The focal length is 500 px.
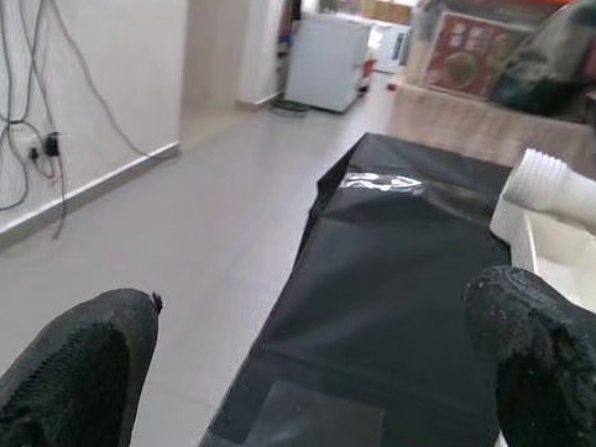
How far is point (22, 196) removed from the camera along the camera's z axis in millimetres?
1518

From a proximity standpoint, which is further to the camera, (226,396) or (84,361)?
(226,396)

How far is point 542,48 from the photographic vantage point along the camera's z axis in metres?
1.25

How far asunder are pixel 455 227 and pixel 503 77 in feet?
3.22

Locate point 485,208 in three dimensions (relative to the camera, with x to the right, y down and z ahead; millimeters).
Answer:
(186, -14, 512)

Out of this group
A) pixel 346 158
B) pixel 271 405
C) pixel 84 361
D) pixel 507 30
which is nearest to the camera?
pixel 84 361

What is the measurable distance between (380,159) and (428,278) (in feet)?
0.91

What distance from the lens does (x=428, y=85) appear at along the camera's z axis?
1361 millimetres

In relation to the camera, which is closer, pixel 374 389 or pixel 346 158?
pixel 374 389

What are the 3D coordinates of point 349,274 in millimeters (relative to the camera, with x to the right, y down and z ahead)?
(35, 35, 344)

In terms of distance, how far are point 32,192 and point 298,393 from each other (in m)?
1.58

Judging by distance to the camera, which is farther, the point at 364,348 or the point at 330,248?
the point at 330,248

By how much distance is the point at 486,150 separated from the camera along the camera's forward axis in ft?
4.45

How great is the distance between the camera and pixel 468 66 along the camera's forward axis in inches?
51.84

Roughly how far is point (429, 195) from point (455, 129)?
2.979 ft

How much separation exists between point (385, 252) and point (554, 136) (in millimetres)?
1112

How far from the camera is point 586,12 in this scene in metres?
1.24

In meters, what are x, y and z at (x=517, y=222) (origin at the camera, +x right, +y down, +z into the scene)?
(0.185, 0.000, 0.436)

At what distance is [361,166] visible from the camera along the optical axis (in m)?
0.58

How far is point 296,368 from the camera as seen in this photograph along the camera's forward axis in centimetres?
25.0

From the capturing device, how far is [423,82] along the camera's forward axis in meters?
1.36

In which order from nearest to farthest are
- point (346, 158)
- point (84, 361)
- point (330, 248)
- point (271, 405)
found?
point (84, 361) → point (271, 405) → point (330, 248) → point (346, 158)

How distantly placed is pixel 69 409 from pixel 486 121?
1393mm
